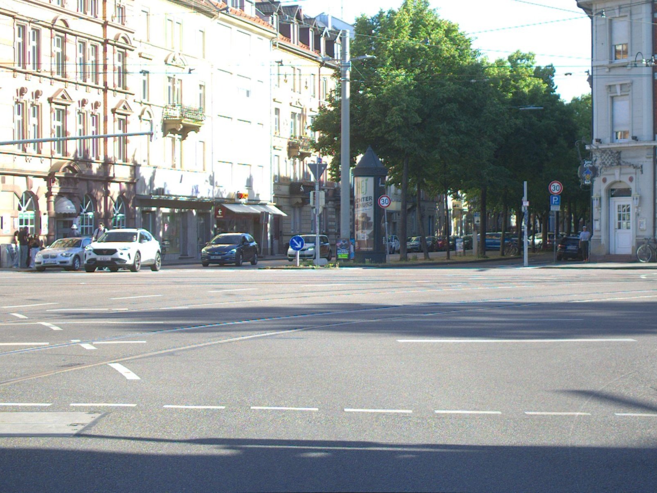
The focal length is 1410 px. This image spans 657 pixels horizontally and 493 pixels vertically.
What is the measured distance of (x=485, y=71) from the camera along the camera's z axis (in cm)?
6890

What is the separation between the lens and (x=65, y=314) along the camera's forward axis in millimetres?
21607

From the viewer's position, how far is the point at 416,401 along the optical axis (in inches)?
454

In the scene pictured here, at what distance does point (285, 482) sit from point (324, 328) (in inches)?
423

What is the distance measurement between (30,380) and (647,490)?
6.42 meters

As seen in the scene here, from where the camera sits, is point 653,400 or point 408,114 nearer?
point 653,400

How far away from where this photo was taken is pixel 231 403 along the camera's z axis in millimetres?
11267

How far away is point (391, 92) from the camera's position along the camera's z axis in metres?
67.3

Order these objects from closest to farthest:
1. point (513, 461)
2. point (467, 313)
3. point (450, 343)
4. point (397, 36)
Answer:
point (513, 461) → point (450, 343) → point (467, 313) → point (397, 36)

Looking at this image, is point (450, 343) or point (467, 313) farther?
point (467, 313)

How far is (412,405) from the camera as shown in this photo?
446 inches

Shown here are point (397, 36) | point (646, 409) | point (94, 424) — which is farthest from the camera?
point (397, 36)

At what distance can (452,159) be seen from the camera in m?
73.9

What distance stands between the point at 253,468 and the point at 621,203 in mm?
52556

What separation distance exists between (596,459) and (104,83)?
6511 cm

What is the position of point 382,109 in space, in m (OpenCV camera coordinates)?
(2.57, -6.50, 67.45)

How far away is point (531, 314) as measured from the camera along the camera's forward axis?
855 inches

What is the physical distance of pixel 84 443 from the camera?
29.6ft

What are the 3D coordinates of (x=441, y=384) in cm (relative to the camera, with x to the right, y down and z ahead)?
(102, 124, 1274)

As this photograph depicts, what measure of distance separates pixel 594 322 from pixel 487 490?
485 inches

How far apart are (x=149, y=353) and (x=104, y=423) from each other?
5323mm

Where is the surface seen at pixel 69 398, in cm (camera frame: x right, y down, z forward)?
(-207, 121, 1130)

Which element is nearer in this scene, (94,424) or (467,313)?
(94,424)
